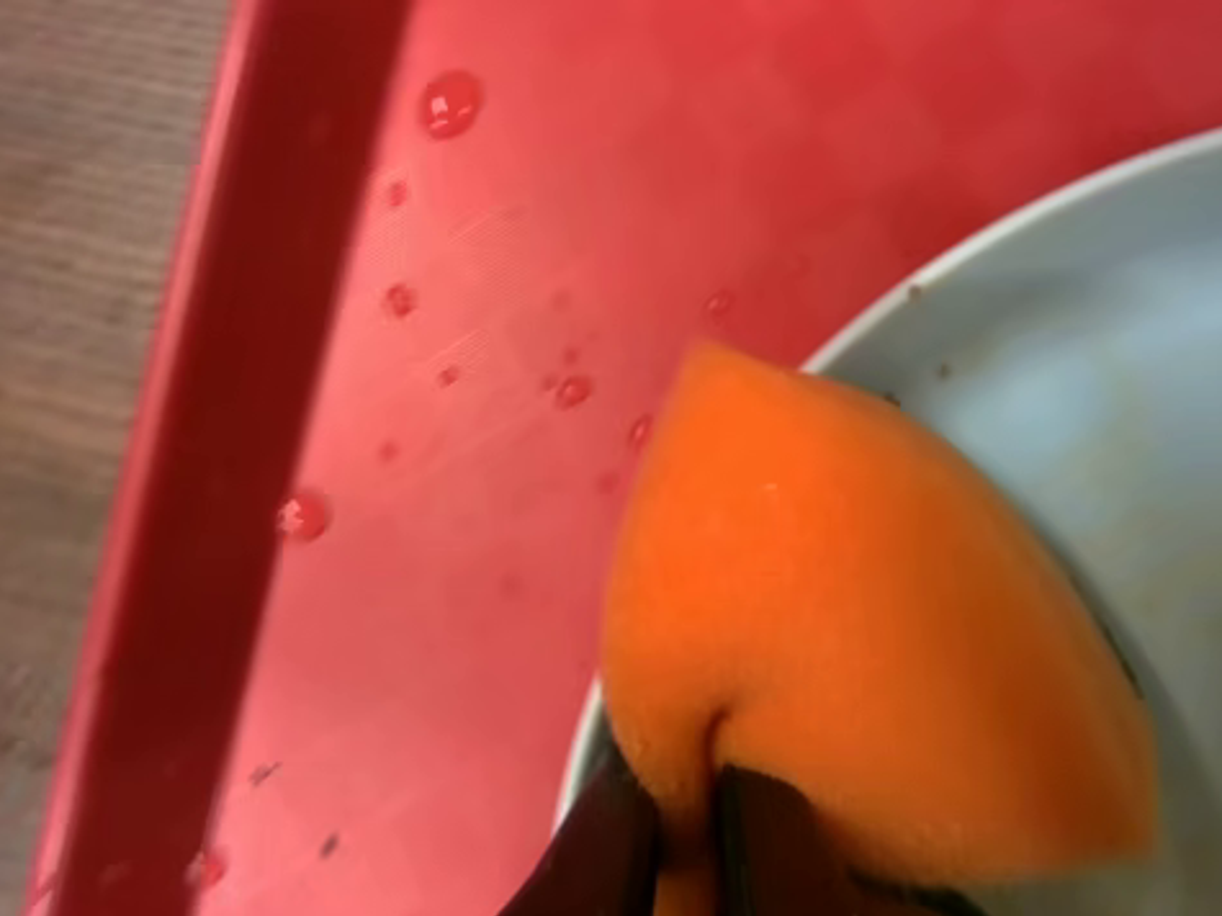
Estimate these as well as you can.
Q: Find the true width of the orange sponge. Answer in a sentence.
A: The span of the orange sponge from edge to edge is 57 mm.
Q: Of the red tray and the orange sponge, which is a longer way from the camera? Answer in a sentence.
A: In this photo, of the red tray and the orange sponge, the more distant one is the red tray.
